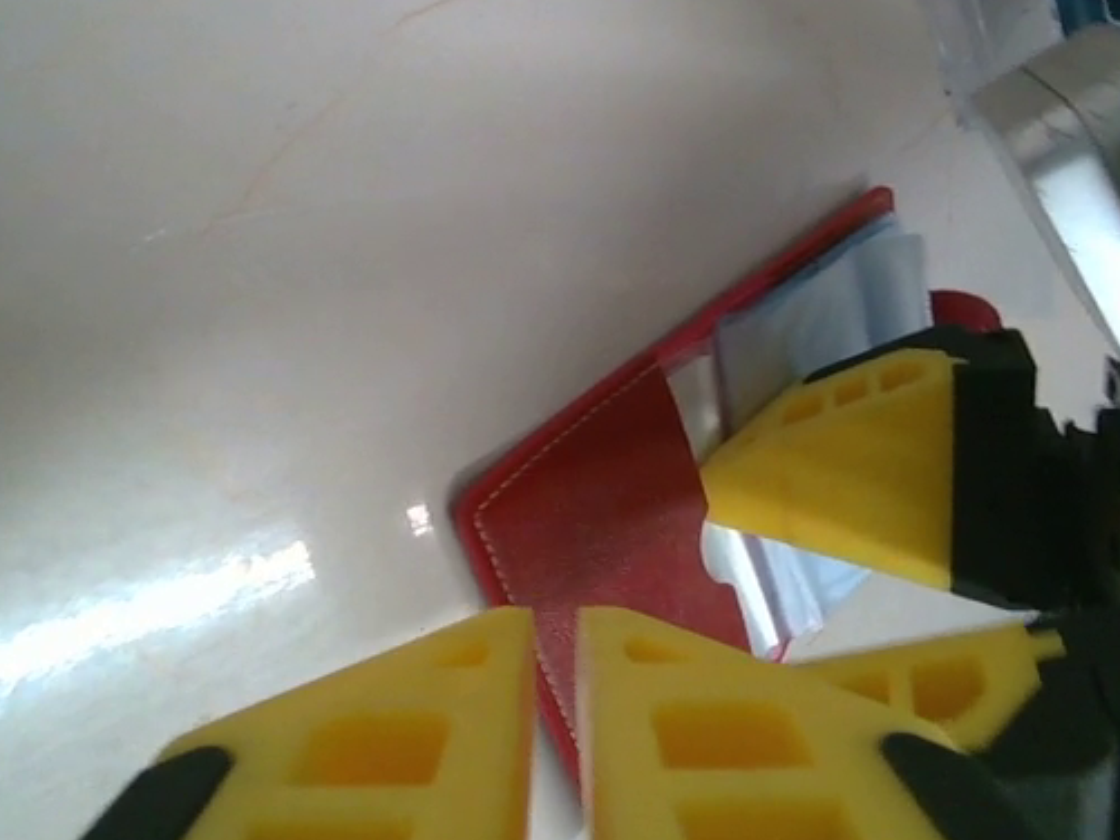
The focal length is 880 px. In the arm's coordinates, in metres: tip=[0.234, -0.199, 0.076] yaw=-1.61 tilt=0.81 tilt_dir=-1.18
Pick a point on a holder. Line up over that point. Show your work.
Holder: pixel (609, 503)
Going straight down, the gripper lands at: (289, 510)
Error right in the image ≈ 0.068 m
Error up in the image ≈ -0.014 m
Image right, in the arm's axes = (cos(yaw), sin(yaw)) = (cos(-1.61), sin(-1.61)) = (-0.039, -0.999)
Image up, in the arm's axes = (-sin(yaw), cos(yaw)) = (0.999, -0.039)
Move = error right · image right + error up · image up = 0.068 · (-0.039, -0.999) + (-0.014) · (0.999, -0.039) = (-0.017, -0.067) m
New position = tip + move = (0.234, -0.199) + (-0.017, -0.067) = (0.217, -0.266) m
Length of the move = √((-0.017)² + (-0.067)²) = 0.069 m
Lined up before the move (within 0.02 m)? 0.069 ≥ 0.02, so no
